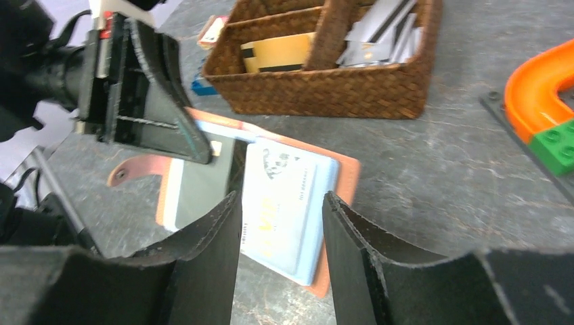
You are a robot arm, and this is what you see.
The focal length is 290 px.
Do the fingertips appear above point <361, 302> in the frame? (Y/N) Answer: Y.
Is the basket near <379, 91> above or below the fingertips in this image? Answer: Above.
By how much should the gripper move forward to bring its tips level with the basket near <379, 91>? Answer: 15.2 cm.
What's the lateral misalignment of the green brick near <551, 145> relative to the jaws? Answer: 20.2 cm to the right.
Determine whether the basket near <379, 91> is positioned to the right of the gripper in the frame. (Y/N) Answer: Y.
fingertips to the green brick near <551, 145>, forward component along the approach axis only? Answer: 6.7 cm.
